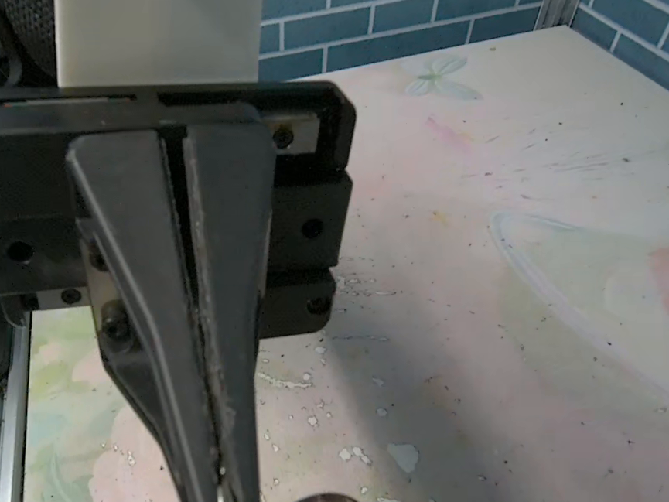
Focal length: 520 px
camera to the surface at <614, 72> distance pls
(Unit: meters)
About 0.730 m.
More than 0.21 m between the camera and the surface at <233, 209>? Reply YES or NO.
NO.
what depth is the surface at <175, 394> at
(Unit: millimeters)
About 94 mm.
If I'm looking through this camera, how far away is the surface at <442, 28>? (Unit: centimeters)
About 80.3 cm.
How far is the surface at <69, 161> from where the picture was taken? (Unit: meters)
About 0.109 m.
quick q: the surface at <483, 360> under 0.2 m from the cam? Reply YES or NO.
NO.
